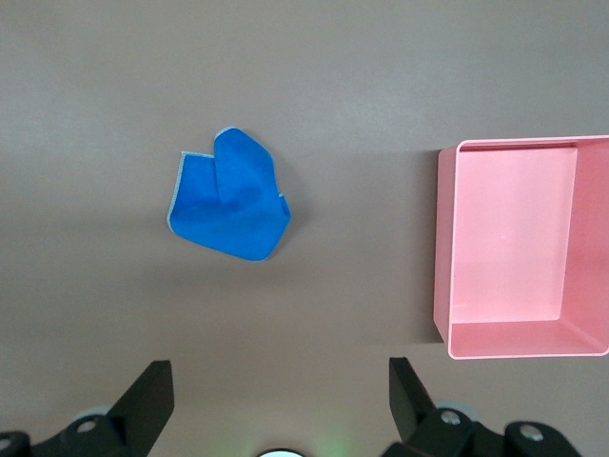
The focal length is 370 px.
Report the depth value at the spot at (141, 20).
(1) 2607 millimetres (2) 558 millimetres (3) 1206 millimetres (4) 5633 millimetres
2
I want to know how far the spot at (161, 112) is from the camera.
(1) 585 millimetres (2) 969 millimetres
1
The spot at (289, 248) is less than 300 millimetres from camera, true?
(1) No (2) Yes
1
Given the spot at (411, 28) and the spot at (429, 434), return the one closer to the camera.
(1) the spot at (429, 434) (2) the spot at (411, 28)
1
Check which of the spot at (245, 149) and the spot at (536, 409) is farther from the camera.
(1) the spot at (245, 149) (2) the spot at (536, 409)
2
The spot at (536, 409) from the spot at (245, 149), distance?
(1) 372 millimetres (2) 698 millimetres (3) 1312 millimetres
2
